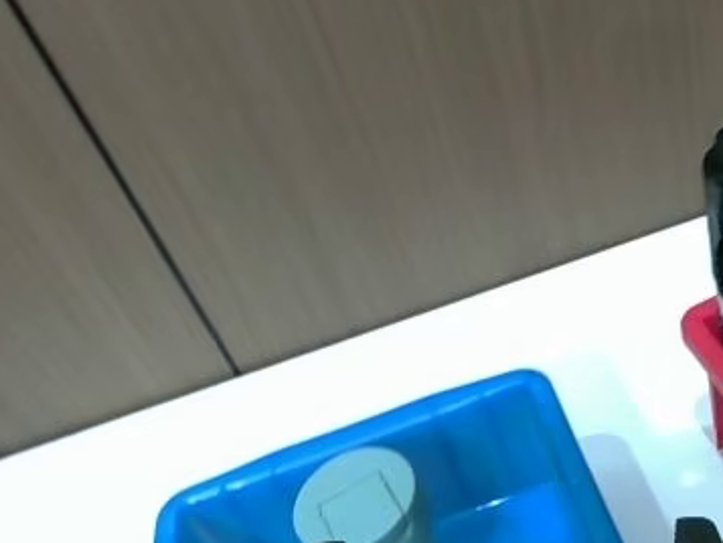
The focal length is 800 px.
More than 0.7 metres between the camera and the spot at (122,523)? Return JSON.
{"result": false}
